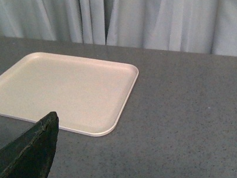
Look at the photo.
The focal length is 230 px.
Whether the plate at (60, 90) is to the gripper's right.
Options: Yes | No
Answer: No
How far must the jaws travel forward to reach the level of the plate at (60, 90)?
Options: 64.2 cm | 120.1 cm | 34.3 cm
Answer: 34.3 cm
